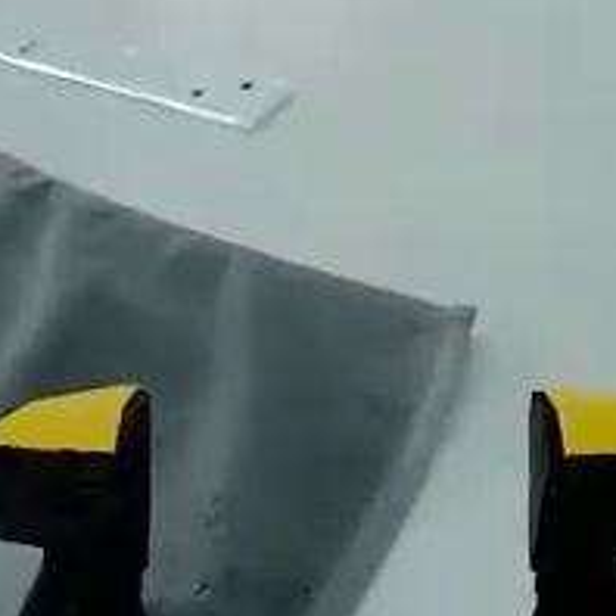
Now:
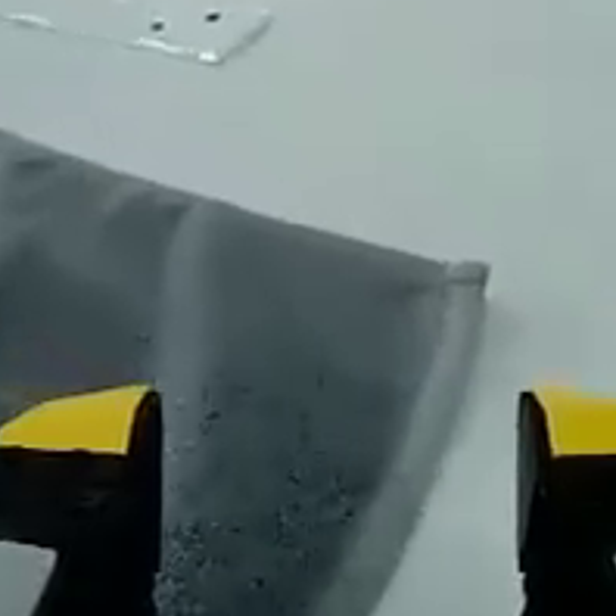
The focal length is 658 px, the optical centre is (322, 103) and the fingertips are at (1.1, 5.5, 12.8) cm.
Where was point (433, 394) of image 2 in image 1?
[426, 414]
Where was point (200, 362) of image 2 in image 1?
[241, 389]
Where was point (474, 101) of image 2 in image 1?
[471, 169]
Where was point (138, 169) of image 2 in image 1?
[190, 223]
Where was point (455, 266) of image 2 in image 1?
[450, 308]
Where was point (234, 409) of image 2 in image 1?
[262, 431]
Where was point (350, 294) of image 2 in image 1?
[362, 331]
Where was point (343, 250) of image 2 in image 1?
[359, 294]
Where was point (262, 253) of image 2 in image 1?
[294, 296]
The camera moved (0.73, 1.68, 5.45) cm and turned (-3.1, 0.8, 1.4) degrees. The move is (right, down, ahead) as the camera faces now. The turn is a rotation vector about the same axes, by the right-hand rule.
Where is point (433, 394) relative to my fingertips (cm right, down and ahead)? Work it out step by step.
Match in image 1: (426, 414)
Lens distortion: too large to triangulate
Estimated depth ~ 17.4 cm
Right of the camera ~ 3.2 cm
Down from the camera ~ 8.4 cm
Offset = (right, down, depth) - fingertips = (3.2, 8.4, 17.4) - (1.1, 5.5, 12.8) = (2.1, 2.9, 4.6) cm
Between the fingers? no
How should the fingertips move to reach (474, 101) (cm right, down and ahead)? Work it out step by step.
Match in image 1: (471, 169)
Lens distortion: too large to triangulate
Estimated depth ~ 29.2 cm
Right of the camera ~ 6.9 cm
Down from the camera ~ -0.1 cm
Offset = (right, down, depth) - fingertips = (6.9, -0.1, 29.2) - (1.1, 5.5, 12.8) = (5.8, -5.6, 16.4) cm
Between the fingers? no
